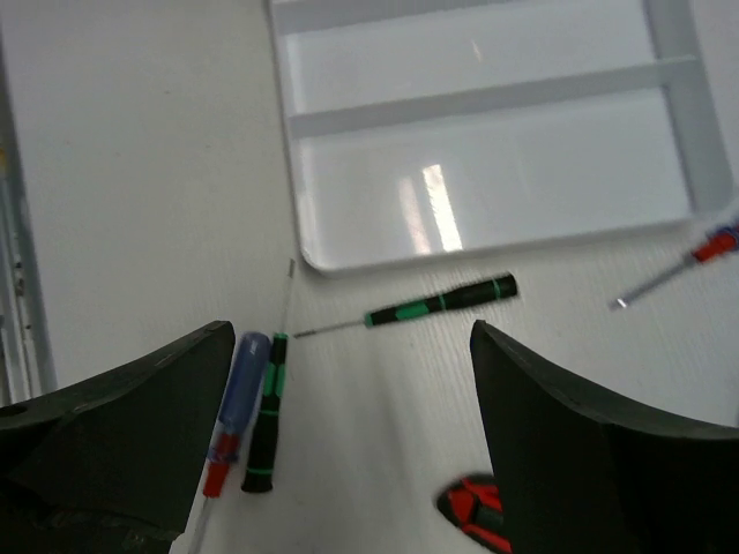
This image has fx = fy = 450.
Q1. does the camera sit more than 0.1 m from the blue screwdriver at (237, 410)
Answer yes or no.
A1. Yes.

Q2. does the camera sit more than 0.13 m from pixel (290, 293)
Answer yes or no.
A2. Yes.

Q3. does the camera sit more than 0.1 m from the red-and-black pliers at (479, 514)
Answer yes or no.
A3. Yes.

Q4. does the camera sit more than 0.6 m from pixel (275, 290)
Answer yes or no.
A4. No.

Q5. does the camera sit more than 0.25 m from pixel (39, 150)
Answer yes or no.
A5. Yes.

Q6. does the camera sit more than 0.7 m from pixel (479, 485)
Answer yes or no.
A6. No.

